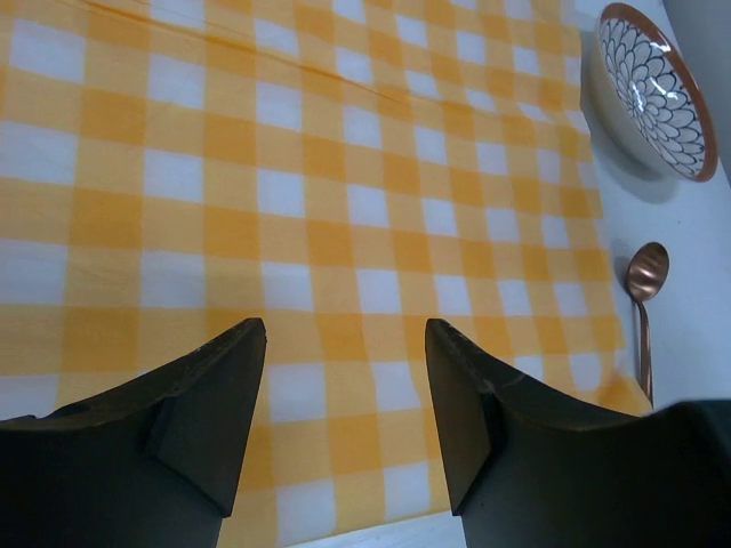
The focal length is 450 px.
Moving 30cm along the pointing direction, do the gripper's fingertips undershoot the cloth at (346, 171)?
no
Going by the image alone, is the cloth at (346, 171) on the right or the left of the spoon at (648, 267)?
left
Which way does the cloth at (346, 171) have to go in the picture to reach the spoon at (648, 267)? Up or down?
down
to bring the cloth at (346, 171) to the spoon at (648, 267), closer to camera or farther from camera?
farther
